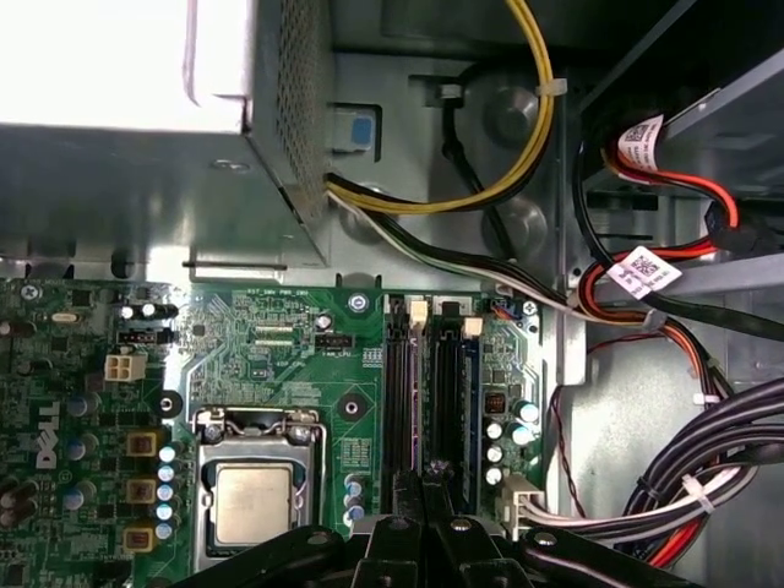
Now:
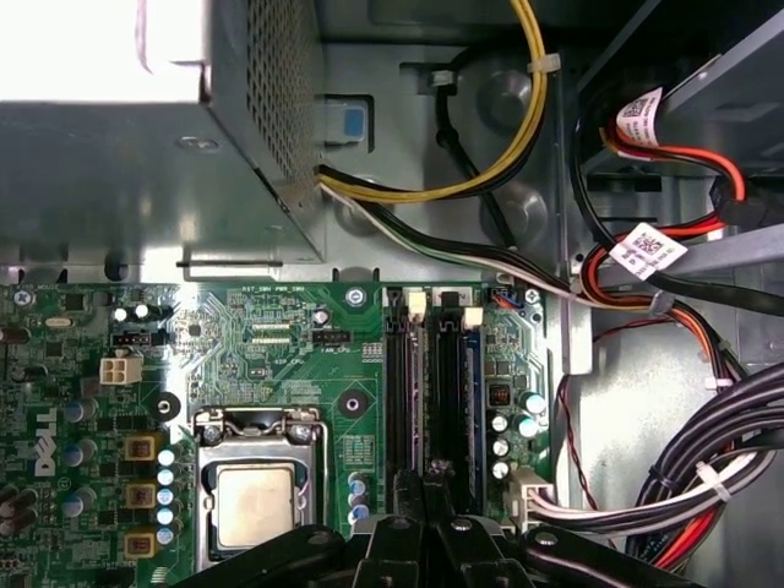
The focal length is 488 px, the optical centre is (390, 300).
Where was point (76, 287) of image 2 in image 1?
[83, 283]
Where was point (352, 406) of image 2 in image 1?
[351, 409]
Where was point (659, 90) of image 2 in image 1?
[660, 117]
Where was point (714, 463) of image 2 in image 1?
[700, 476]
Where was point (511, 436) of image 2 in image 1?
[505, 443]
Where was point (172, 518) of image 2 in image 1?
[171, 514]
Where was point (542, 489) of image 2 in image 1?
[533, 496]
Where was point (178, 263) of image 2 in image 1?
[184, 264]
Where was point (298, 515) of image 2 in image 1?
[295, 514]
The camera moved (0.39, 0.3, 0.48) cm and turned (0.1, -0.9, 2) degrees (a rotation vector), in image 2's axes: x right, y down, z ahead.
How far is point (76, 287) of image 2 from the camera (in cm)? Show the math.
Match in image 1: (83, 283)
Lens distortion: small
Corrected for the turn = (83, 283) rotated by (-0.1, 0.9, -2) degrees = (93, 294)
Parallax in x = 93 - 76 = 17 px
Pixels from centre = 93 - 390 = -297 px
Depth = (focal length * move right - pixels from centre * move ahead) / parallax = (488 * 0.39 - (-297) * 0.48) / 17 = (190.32 - (-142.56)) / 17 = 332.88 / 17 = 19.6 cm
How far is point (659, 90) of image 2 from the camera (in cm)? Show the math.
Match in image 1: (660, 117)
Lens distortion: small
Corrected for the turn = (660, 117) rotated by (-0.1, 0.9, -2) degrees = (663, 107)
Parallax in y = 107 - 90 = 17 px
Pixels from centre = 107 - 300 = -193 px
Depth = (focal length * move down - pixels from centre * move ahead) / parallax = (488 * 0.3 - (-193) * 0.48) / 17 = (146.4 - (-92.64)) / 17 = 239.04 / 17 = 14.1 cm
